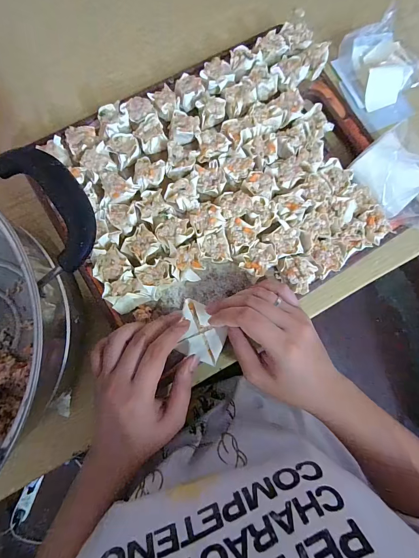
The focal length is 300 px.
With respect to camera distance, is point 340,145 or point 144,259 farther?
point 340,145

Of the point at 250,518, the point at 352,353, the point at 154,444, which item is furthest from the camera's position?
the point at 352,353

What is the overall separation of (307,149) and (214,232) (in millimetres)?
143

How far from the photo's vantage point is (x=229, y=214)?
312 millimetres

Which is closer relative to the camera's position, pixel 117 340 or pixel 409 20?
pixel 117 340

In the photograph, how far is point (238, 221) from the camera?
0.314 metres

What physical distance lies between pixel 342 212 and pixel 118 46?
1.133 feet

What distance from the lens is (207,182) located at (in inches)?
12.48

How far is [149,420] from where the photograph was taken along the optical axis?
0.257 m

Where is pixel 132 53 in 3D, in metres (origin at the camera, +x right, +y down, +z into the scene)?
(-0.098, -0.289, 0.361)

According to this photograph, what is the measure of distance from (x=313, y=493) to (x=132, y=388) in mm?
154

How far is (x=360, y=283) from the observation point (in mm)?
361

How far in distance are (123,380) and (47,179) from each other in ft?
0.559

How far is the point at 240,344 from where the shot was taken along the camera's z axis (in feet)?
0.920

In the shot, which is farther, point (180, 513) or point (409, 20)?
point (409, 20)

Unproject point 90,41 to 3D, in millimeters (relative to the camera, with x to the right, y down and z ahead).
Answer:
(-154, -307, 362)

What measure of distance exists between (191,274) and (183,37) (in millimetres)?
315

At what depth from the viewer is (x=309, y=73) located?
0.354m

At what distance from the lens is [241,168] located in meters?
0.321

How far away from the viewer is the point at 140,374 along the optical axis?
0.253 m

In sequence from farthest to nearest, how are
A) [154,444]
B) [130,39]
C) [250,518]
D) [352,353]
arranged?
[352,353] > [130,39] > [154,444] > [250,518]

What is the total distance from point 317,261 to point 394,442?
183mm

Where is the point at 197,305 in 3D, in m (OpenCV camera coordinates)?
(-0.013, 0.026, 0.305)
